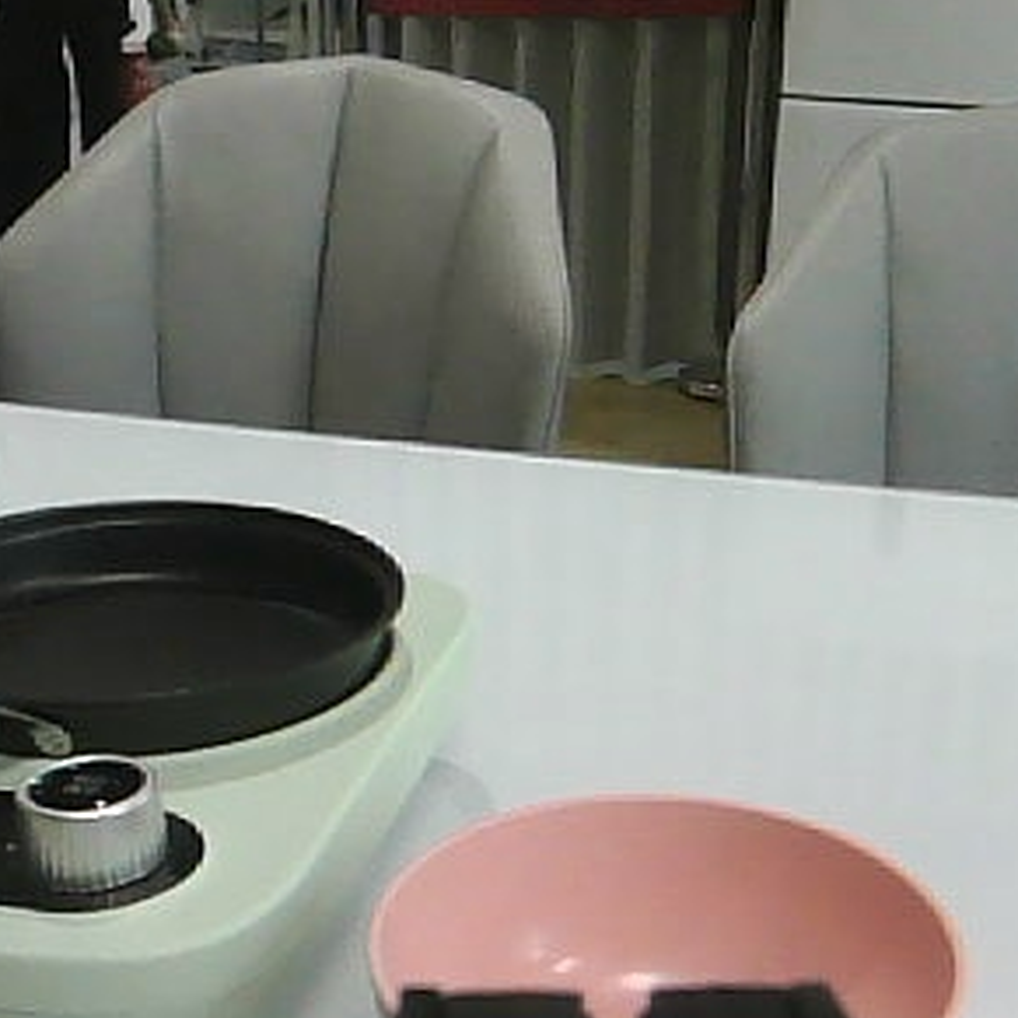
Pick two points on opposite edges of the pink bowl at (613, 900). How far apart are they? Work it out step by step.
Physical span ≈ 13.1 cm
Edges: (372, 936), (959, 949)
Span in pixels = sqrt((959 - 372)^2 + (949 - 936)^2) = 587 px
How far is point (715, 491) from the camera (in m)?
0.876
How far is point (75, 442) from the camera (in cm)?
92.3
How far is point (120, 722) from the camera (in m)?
0.447
